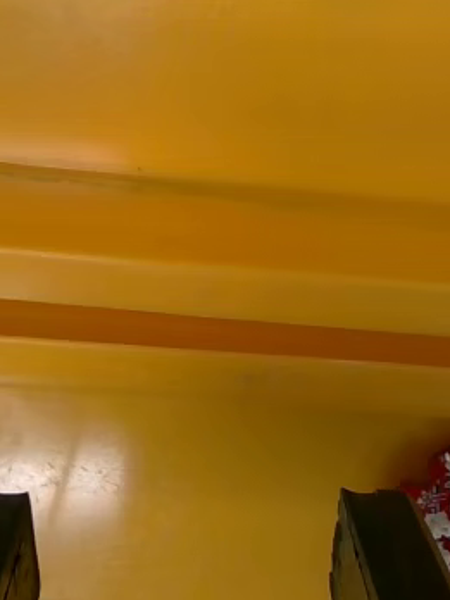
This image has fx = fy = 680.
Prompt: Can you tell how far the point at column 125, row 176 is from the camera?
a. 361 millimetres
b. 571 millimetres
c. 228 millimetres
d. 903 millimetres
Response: c.

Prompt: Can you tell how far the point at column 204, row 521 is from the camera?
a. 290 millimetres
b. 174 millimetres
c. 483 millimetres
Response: a.

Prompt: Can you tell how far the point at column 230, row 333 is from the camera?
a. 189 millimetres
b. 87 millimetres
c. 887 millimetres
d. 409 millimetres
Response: a.

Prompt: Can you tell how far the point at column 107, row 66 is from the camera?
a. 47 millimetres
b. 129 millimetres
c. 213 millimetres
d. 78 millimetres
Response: c.

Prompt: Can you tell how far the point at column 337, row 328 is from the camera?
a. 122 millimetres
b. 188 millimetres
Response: b.

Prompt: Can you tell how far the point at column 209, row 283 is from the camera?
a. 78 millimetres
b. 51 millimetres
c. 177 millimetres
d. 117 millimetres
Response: c.

